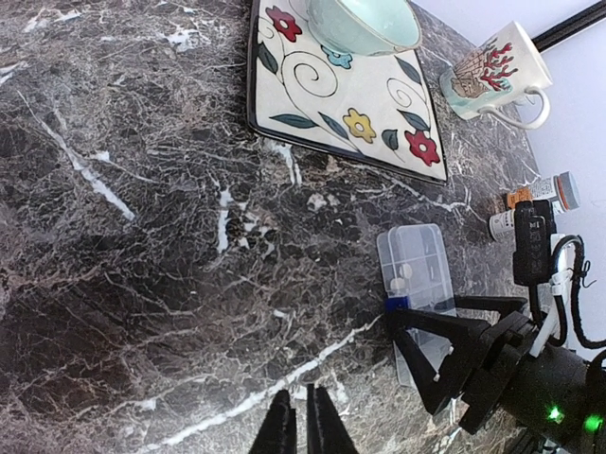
Prompt: What's the distance to the floral placemat at column 358, row 108 from the camera position? A rough figure will do. Use a full sentence.
Response: Relative to the camera, the floral placemat at column 358, row 108 sits at a depth of 263 millimeters.

Prompt: The floral placemat at column 358, row 108: left or right of the hand? Use a full sentence.
Response: The floral placemat at column 358, row 108 lies to the gripper's right.

Prompt: My camera shows the floral placemat at column 358, row 108; should I move up or down in this frame to point straight at it? Use a full sentence.
Response: To be aimed dead at the floral placemat at column 358, row 108, I should move in my camera view up.

